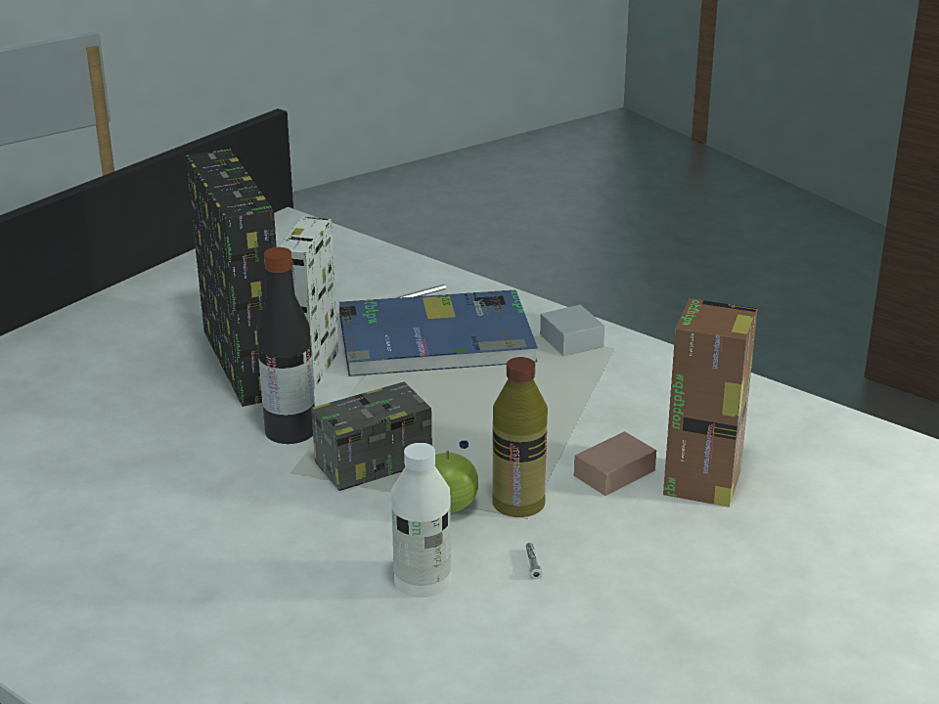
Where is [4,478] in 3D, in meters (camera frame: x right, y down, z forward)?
(-0.520, 0.142, 1.683)

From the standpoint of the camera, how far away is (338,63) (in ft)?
14.81

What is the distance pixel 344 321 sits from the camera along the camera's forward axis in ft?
6.42

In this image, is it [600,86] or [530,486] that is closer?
[530,486]

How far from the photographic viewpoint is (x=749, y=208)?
4489 millimetres

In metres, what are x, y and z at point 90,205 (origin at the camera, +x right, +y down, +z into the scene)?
(-0.509, -0.196, 2.022)

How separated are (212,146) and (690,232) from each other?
2.40 meters

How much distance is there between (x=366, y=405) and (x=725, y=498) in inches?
16.00

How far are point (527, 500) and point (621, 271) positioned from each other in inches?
101.41

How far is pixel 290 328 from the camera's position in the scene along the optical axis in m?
1.68

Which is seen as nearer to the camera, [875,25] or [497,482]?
[497,482]

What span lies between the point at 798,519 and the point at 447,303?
597mm

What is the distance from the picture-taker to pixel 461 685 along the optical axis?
4.548 feet

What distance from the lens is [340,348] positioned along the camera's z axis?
193.9cm

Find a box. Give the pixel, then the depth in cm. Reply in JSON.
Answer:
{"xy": [709, 401], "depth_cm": 157.6}

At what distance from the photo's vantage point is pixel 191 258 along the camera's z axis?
7.124 feet

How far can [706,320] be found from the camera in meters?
1.56

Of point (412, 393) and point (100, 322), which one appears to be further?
point (100, 322)
